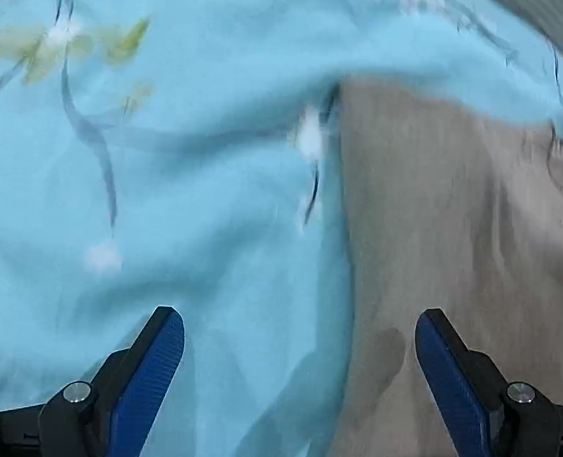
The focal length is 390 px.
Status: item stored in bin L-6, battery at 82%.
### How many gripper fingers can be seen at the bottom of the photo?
Two fingers

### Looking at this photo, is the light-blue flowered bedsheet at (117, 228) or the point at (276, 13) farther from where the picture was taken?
the point at (276, 13)

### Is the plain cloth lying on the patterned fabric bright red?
No, the plain cloth is greyish brown.

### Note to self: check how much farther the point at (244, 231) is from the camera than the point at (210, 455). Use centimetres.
3.9 cm

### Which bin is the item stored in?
Bin L-6

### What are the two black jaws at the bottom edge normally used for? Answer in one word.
Gripping

